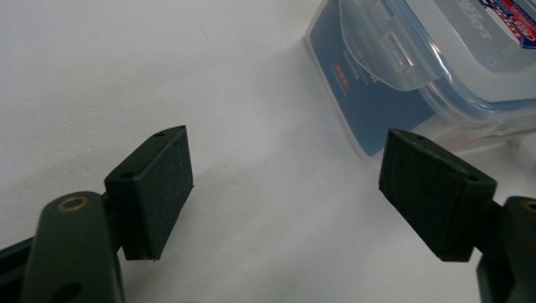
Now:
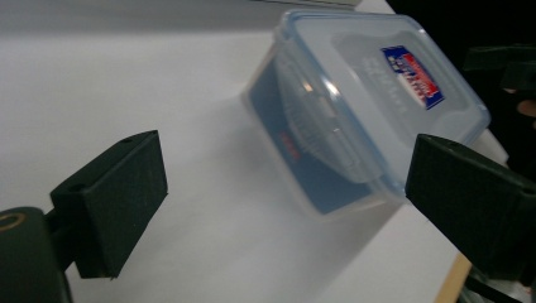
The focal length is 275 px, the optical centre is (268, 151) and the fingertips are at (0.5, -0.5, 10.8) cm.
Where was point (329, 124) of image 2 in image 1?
[383, 29]
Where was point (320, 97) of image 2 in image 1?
[376, 2]
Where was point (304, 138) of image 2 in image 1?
[357, 59]
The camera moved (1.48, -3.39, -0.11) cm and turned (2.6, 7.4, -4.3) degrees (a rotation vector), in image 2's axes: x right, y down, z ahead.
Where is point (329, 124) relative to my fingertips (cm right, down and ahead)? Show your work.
Same point in image 1: (383, 29)
Lens distortion: small
With the camera's turn undone = (383, 29) rotated by (-2.6, -7.4, 4.3) degrees = (349, 56)
Disparity in y = 56 - 124 = -68 px
Pixels from centre = 56 - 151 = -95 px
Depth = (focal length · move down - pixels from centre · move ahead) / disparity = (275 · (-3.39) - (-95) · (-0.11)) / (-68) = (-932.25 - 10.45) / (-68) = -942.7 / (-68) = 13.9 cm
Right of the camera = (x - centre x) · depth / focal length = (329 - 268) · 13.9 / 275 = 3.1 cm
Down from the camera = (y - centre y) · depth / focal length = (124 - 151) · 13.9 / 275 = -1.4 cm
Offset = (right, down, depth) - fingertips = (3.1, -1.4, 13.9) - (0.5, -0.5, 10.8) = (2.6, -0.9, 3.1) cm
Between the fingers? no
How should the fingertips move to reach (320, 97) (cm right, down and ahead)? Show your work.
Same point in image 1: (376, 2)
Lens distortion: small
With the camera's turn undone = (376, 2) rotated by (-2.6, -7.4, 4.3) degrees = (344, 30)
Disparity in y = 30 - 97 = -67 px
Pixels from centre = 30 - 151 = -121 px
Depth = (focal length · move down - pixels from centre · move ahead) / disparity = (275 · (-3.39) - (-121) · (-0.11)) / (-67) = (-932.25 - 13.31) / (-67) = -945.56 / (-67) = 14.1 cm
Right of the camera = (x - centre x) · depth / focal length = (320 - 268) · 14.1 / 275 = 2.7 cm
Down from the camera = (y - centre y) · depth / focal length = (97 - 151) · 14.1 / 275 = -2.8 cm
Offset = (right, down, depth) - fingertips = (2.7, -2.8, 14.1) - (0.5, -0.5, 10.8) = (2.2, -2.3, 3.3) cm
Between the fingers? no
